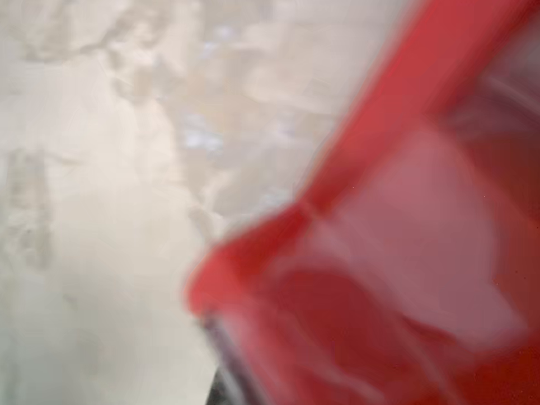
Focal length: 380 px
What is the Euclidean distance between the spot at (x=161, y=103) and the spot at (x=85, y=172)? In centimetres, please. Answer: 7.5 centimetres
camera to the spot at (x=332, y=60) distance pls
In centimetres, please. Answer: 11.6 centimetres
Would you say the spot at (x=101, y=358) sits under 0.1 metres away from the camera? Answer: no
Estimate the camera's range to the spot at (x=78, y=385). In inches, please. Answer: 9.0 inches
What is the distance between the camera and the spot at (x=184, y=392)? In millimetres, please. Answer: 168 millimetres
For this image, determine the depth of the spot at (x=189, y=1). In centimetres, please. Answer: 14.7 centimetres
